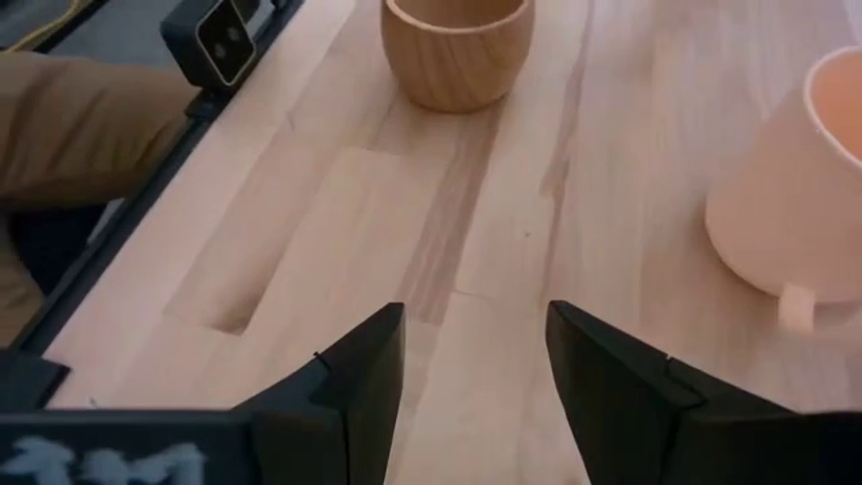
Q1. Suppose the frame gets spun around a half turn. Would the mug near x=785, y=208 then be to the right or left of the wooden cup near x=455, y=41?
[A] right [B] left
A1. B

Q2. Were the photo printed and hung upside down on a wall, which of the mug or the wooden cup would be seen nearer the ceiling?
[A] the mug [B] the wooden cup
A2. A

Q3. A person stands in front of the camera, facing it. Which of their hands, left or right, is farther from the mug?
[A] left [B] right
A3. B

